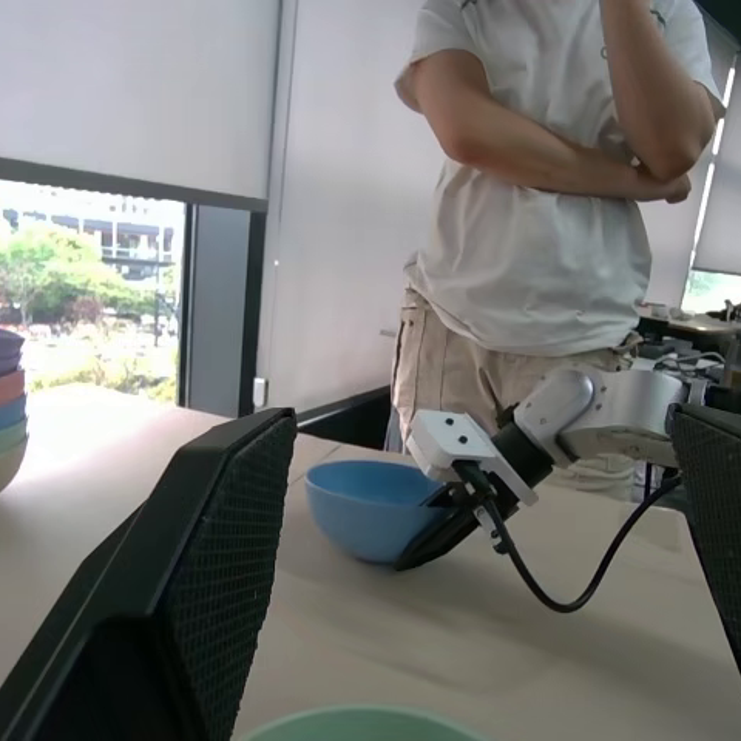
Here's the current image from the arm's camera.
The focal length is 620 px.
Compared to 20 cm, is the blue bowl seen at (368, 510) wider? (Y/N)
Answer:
N
